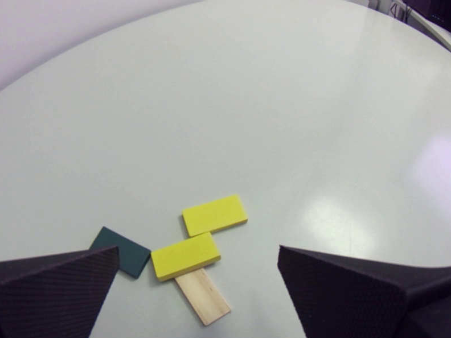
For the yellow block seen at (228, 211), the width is 20mm.
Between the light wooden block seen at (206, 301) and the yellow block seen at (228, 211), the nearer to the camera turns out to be the light wooden block.
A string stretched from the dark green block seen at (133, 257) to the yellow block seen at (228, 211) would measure 72mm.
